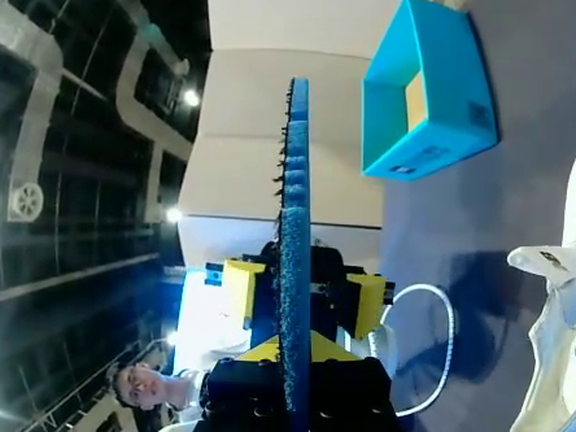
Relative to the camera, point 422,104 sits at a depth of 0.60 m.
The real-world distance between point 126,31 and point 170,79 is approximately 1.51 m.
The depth of point 435,244 is 0.54 m.
The distance from point 443,212 to point 184,245 is 1.85 m.
The nearer to the camera, of point 443,212 and point 126,31, is point 443,212.
